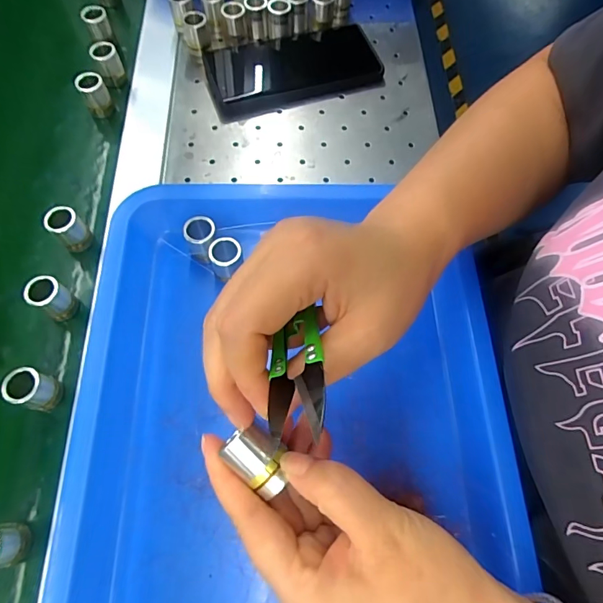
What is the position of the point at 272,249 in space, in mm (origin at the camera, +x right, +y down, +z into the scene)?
(-11, -19, 160)

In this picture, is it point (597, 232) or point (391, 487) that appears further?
point (391, 487)

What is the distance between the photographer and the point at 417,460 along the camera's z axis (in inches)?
10.15

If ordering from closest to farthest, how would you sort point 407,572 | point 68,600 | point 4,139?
point 407,572 → point 68,600 → point 4,139

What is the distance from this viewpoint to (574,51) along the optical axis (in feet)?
0.85

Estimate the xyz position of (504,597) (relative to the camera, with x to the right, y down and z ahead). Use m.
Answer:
(0.079, 0.116, 0.162)

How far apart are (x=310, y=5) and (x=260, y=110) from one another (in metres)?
0.12

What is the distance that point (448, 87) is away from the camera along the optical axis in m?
1.39

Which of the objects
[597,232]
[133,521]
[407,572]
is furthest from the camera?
[133,521]

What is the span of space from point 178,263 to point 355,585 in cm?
24.0

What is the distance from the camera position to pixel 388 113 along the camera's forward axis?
400 mm

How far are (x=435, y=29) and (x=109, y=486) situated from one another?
1.71 metres

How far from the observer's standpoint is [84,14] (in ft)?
1.36

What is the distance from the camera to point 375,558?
0.520 feet

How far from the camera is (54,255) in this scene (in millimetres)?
337

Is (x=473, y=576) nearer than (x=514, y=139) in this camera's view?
Yes

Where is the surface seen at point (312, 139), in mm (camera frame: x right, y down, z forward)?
(10, -145, 383)

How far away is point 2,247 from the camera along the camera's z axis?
0.34m

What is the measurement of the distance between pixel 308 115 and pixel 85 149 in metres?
0.20

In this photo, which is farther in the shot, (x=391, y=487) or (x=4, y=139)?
(x=4, y=139)

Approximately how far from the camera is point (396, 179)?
37.4 centimetres

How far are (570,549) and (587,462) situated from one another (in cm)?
4.3

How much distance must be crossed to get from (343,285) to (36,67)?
440 mm
